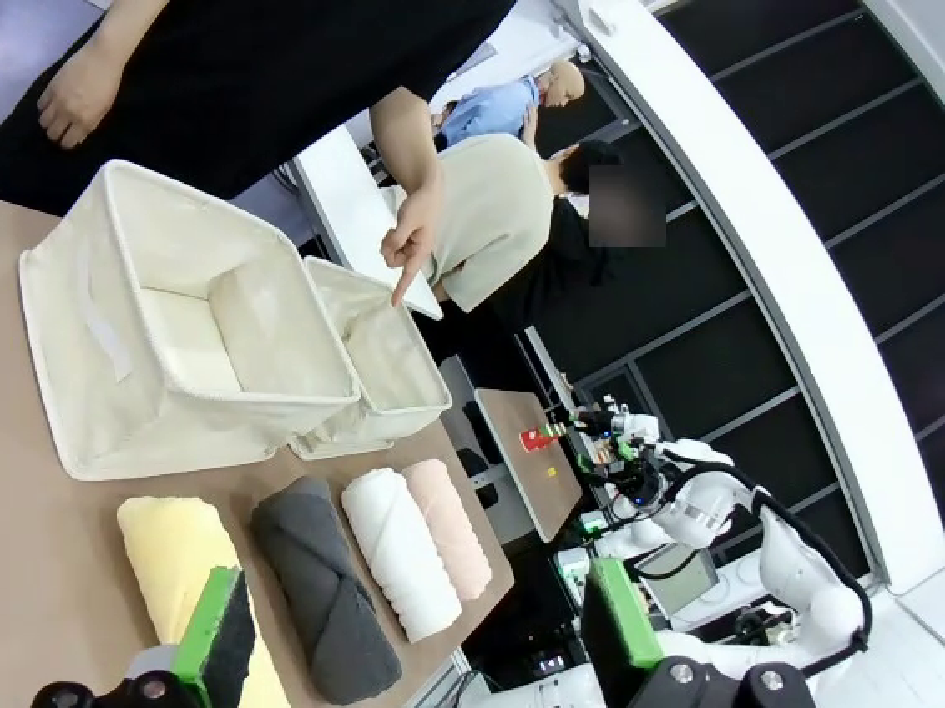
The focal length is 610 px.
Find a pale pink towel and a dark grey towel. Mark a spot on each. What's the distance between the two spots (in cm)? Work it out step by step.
Pale pink towel: at (431, 485), depth ≈ 88.6 cm
Dark grey towel: at (353, 660), depth ≈ 50.3 cm
Gap across the image ≈ 13.8 cm
Depth gap = 88.6 - 50.3 = 38.3 cm
Distance = √(gap across the image² + depth gap²) = √(13.8² + 38.3²) = 40.7 cm
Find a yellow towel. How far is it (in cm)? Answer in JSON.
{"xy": [174, 535], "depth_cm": 40.1}
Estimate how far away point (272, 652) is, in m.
0.505
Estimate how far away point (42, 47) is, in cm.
173.6
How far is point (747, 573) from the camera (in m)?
3.848
